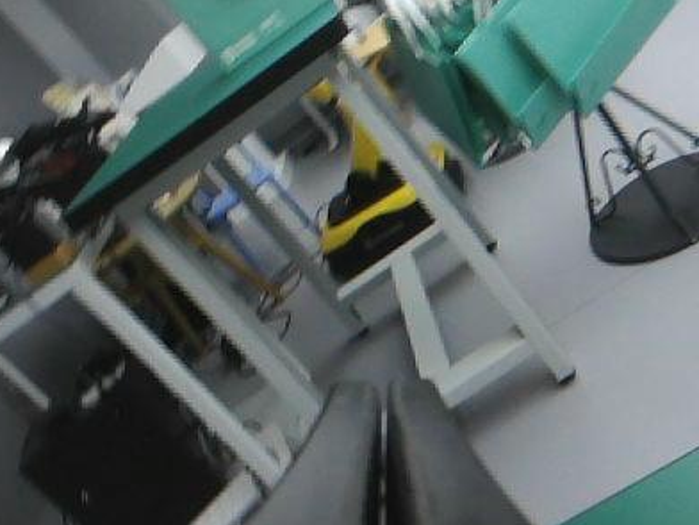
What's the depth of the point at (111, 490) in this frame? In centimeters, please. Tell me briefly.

The point at (111, 490) lies at roughly 237.9 centimeters from the camera.

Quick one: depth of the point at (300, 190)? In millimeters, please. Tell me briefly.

From where the picture was taken, the point at (300, 190) is about 5061 millimeters away.

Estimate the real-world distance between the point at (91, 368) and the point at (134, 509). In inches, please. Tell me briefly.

From the point at (91, 368) to the point at (134, 509) it is 15.3 inches.

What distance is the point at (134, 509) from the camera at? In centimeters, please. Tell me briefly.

Measured from the camera, the point at (134, 509) is 241.1 centimeters away.

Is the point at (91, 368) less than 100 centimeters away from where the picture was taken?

No.

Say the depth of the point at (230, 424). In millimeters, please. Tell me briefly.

The distance between the lens and the point at (230, 424) is 2144 millimeters.

